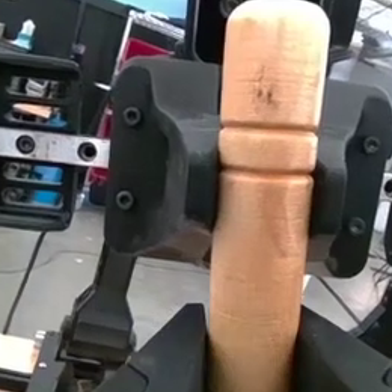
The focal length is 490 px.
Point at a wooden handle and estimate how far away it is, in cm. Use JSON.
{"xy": [261, 210], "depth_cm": 8.3}
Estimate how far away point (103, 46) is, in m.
4.582
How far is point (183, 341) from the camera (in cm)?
8.5
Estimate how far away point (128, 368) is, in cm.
7.5
